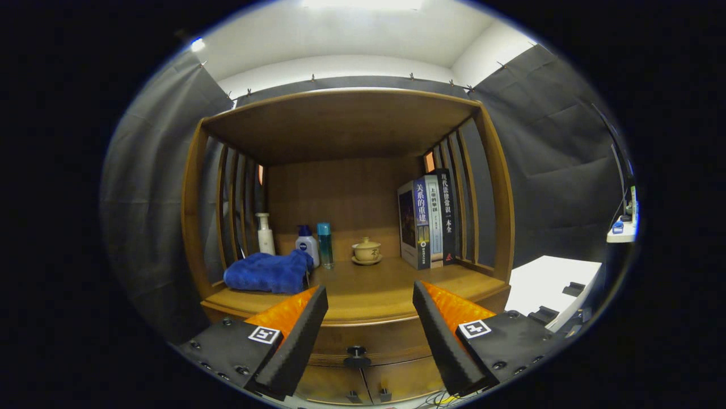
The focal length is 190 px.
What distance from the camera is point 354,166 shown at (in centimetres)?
58.7

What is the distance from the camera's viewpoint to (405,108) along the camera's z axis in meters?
0.296

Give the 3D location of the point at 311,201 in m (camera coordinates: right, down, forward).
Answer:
(-0.181, -0.038, 0.569)

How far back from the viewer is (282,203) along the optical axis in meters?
0.560

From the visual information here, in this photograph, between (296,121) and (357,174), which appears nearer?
(296,121)

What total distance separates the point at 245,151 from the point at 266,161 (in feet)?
0.332

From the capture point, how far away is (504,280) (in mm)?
237

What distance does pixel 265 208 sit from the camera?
0.526 m

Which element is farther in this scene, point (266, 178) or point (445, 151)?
point (266, 178)

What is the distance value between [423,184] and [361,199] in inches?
8.90

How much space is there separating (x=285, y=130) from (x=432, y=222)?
40.6 centimetres

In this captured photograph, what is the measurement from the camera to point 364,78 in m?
1.078

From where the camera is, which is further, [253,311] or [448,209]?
[448,209]

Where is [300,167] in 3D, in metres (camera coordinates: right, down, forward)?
(-0.223, -0.168, 0.571)

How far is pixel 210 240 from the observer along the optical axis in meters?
0.771

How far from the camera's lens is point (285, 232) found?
21.94 inches

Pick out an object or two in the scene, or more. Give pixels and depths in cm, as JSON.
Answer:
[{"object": "blue cloth", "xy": [267, 272], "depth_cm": 28.6}]

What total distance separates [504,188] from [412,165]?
1.287ft
